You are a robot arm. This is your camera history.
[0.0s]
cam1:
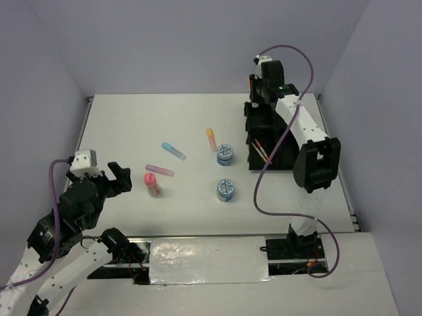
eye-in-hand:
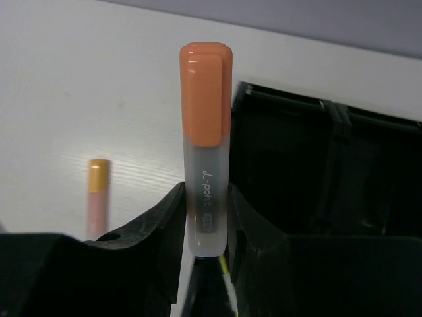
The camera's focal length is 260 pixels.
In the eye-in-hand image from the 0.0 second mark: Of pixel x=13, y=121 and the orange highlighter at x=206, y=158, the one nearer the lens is the orange highlighter at x=206, y=158.
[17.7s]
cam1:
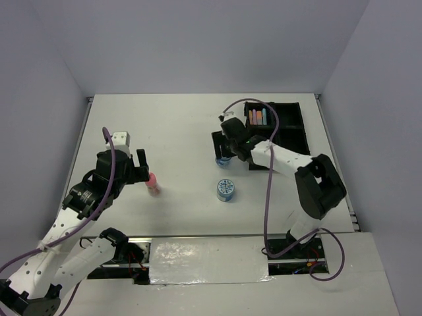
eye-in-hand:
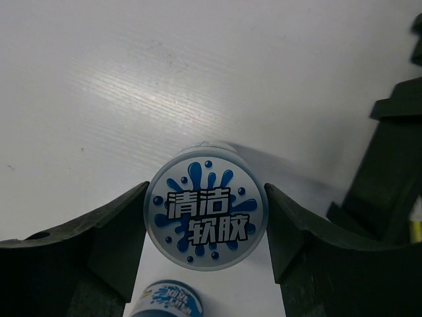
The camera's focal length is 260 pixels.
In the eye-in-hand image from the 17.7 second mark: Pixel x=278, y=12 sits 207 mm from the camera.
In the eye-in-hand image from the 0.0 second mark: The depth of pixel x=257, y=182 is 348 mm.
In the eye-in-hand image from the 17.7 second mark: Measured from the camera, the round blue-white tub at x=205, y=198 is 128 mm away.
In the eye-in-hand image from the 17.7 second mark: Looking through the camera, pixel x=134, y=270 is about 118 mm away.
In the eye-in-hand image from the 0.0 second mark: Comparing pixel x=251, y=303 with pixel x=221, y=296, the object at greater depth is pixel x=221, y=296.
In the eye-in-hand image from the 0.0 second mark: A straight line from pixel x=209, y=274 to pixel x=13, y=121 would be 352 mm long.
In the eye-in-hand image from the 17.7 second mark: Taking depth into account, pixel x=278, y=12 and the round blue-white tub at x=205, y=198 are 168 mm apart.
